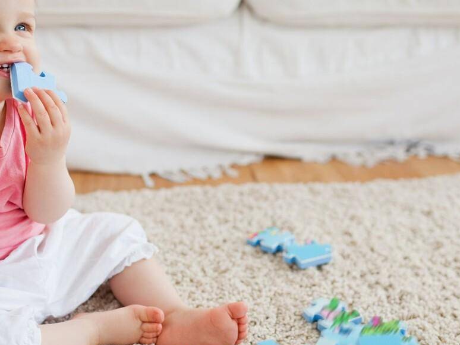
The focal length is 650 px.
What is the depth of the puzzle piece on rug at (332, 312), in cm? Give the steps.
Opposite edges: (305, 320), (356, 310)
Physical size ~ 8.3 cm
Size in pixels = sqrt((356 - 305)**2 + (320 - 310)**2) = 52 px
Depth = focal length * physical size / size in pixels = 650 * 8.3 / 52 = 103.8 cm
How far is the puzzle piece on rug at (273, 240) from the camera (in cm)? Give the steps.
Opposite edges: (246, 241), (294, 240)
Physical size ~ 9.3 cm
Size in pixels = sqrt((294 - 246)**2 + (241 - 240)**2) = 48 px
Depth = focal length * physical size / size in pixels = 650 * 9.3 / 48 = 125.9 cm
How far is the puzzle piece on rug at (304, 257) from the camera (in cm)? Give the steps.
Opposite edges: (282, 257), (332, 254)
Physical size ~ 9.3 cm
Size in pixels = sqrt((332 - 282)**2 + (257 - 254)**2) = 50 px
Depth = focal length * physical size / size in pixels = 650 * 9.3 / 50 = 120.9 cm
